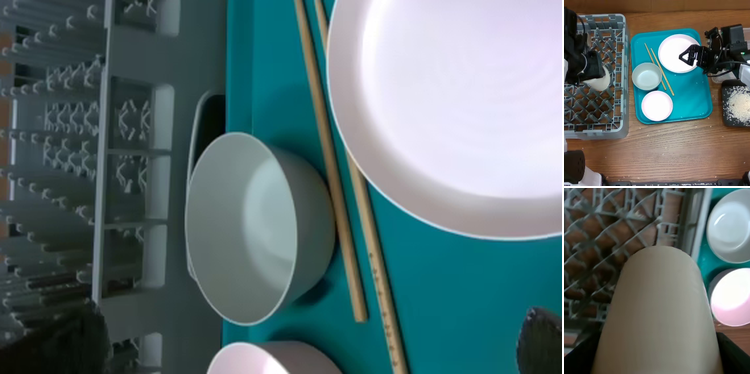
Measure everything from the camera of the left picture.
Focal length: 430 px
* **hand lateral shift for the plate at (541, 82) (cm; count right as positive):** +10
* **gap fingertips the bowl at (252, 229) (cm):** 24
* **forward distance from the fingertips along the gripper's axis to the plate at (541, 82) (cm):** 12
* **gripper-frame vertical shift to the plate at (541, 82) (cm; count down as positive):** -3
